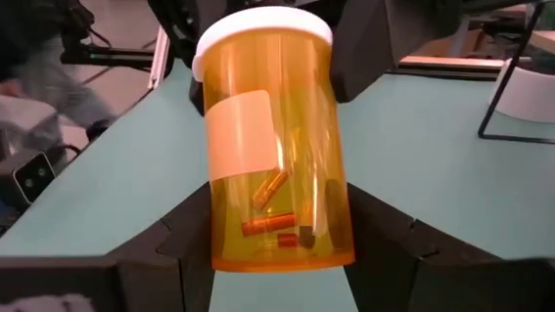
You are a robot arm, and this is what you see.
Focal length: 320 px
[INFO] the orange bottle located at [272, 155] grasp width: 0.036 m
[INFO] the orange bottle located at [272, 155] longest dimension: 0.067 m
